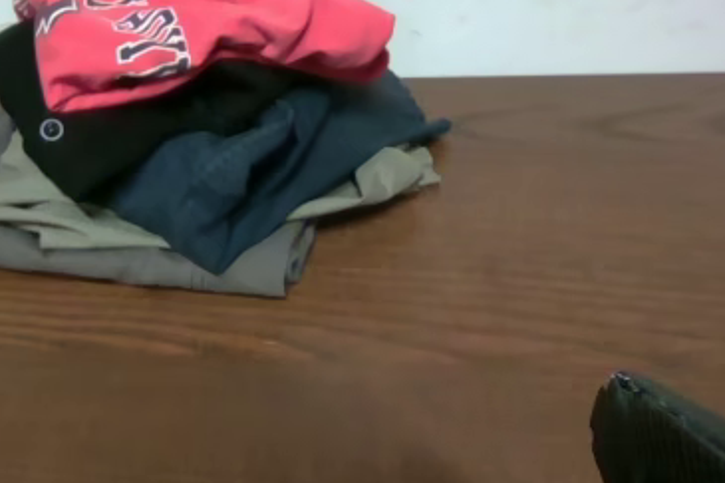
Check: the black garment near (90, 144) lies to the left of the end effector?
Yes.
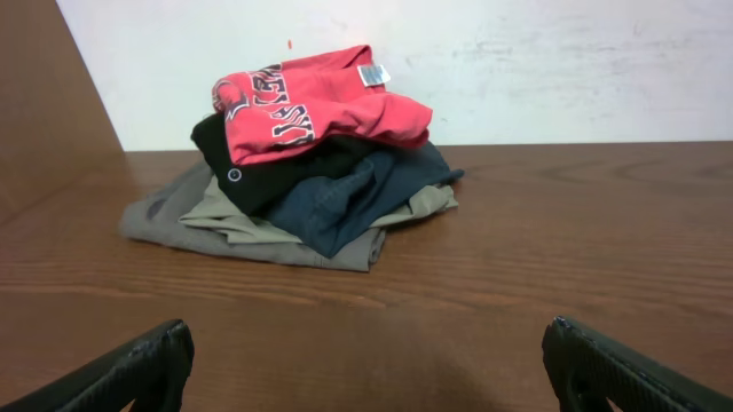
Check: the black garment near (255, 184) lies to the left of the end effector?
Yes.
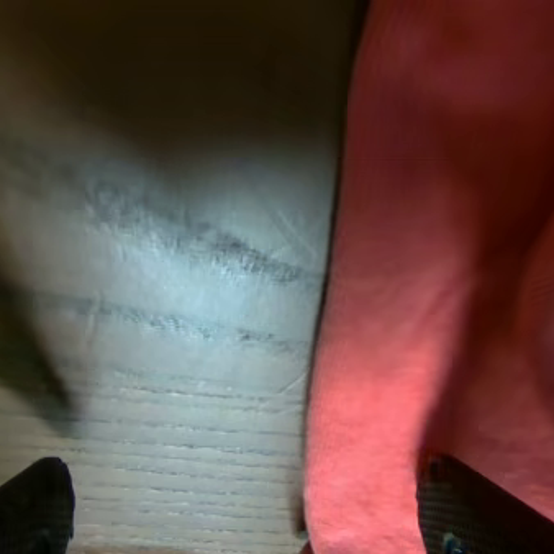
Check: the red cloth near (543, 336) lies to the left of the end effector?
No.
